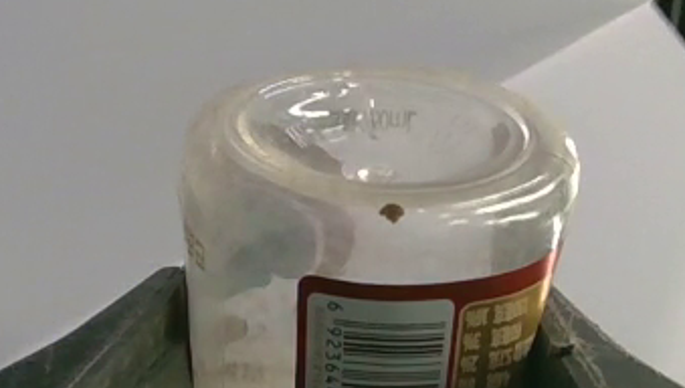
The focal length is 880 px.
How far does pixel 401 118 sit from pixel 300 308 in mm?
36

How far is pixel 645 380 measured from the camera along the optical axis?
93 mm

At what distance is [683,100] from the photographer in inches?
39.65

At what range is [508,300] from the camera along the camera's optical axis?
0.112m

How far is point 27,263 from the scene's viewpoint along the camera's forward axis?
930 mm

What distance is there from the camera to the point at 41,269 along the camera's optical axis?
0.950 m

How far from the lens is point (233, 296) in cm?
11.5

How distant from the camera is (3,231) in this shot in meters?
0.877

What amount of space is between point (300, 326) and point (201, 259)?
17 mm

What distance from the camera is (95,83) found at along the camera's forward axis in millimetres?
775

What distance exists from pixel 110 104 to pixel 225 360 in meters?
0.716

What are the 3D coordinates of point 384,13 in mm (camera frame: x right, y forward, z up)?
(43, 861, 178)

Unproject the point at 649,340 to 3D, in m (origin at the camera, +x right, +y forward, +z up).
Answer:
(0.318, 0.889, -0.151)

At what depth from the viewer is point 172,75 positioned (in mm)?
806

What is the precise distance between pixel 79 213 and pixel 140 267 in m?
0.141

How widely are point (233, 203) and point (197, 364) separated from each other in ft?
0.098

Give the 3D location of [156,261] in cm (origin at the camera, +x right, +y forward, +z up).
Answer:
(-21.5, 103.0, -7.9)

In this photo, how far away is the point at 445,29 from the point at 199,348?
0.833 m
